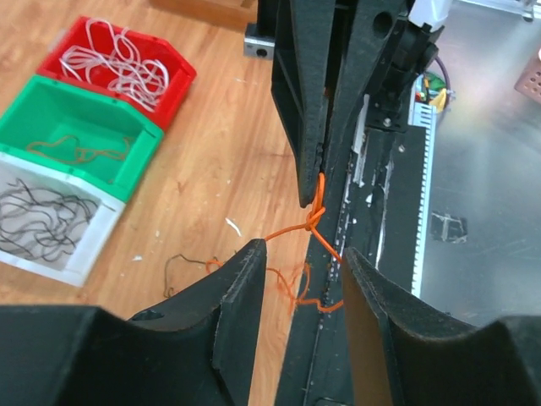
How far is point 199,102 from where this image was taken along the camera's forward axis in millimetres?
614

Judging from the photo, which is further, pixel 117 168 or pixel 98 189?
pixel 117 168

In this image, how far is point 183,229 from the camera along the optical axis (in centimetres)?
53.3

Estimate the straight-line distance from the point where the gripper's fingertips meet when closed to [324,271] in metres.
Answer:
0.38

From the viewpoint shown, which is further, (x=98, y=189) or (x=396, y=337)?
(x=98, y=189)

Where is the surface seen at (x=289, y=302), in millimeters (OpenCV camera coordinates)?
(27, 135, 495)

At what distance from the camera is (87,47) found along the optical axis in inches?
22.89

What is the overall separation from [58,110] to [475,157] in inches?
25.98

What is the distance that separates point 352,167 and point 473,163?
0.20m

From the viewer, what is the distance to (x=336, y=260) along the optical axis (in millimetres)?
515

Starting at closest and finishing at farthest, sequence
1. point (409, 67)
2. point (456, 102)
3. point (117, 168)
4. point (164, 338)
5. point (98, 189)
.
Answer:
point (164, 338), point (98, 189), point (409, 67), point (117, 168), point (456, 102)

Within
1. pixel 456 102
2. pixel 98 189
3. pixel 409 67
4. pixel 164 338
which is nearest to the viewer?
pixel 164 338

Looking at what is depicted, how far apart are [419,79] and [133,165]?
497 millimetres

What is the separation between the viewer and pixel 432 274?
1.651ft

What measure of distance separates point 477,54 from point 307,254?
0.51m

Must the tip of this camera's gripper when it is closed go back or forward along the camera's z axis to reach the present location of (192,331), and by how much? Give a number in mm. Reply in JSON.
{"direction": "back", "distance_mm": 89}

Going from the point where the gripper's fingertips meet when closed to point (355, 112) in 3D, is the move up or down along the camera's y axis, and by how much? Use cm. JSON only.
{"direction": "up", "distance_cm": 5.9}

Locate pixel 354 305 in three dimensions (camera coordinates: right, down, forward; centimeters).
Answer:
(2.4, 2.9, 10.2)

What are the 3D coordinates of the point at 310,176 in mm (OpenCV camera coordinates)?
(18, -12, 159)

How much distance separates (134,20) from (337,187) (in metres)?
0.47

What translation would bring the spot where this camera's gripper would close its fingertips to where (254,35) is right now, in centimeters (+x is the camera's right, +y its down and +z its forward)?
(-2.1, -10.7, 4.3)

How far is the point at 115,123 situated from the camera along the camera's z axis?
0.56m

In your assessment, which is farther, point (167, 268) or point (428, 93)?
point (428, 93)

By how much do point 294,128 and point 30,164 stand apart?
0.43m

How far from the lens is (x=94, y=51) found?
58.5 cm

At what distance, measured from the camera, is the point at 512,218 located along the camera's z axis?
21.03 inches

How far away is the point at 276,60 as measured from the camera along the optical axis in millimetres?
187
